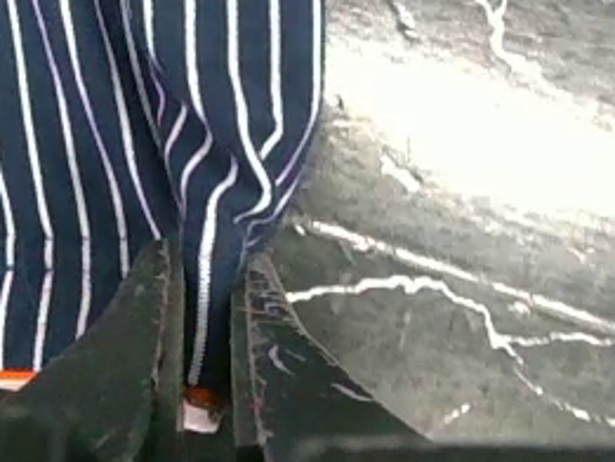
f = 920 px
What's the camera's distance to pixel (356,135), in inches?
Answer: 6.4 in
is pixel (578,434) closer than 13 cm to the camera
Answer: Nope
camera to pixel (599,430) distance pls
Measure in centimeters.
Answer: 17.1 cm
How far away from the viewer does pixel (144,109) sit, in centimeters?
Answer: 15.3 cm
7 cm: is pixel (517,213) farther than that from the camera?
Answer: Yep
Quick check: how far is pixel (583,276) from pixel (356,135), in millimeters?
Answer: 47 mm
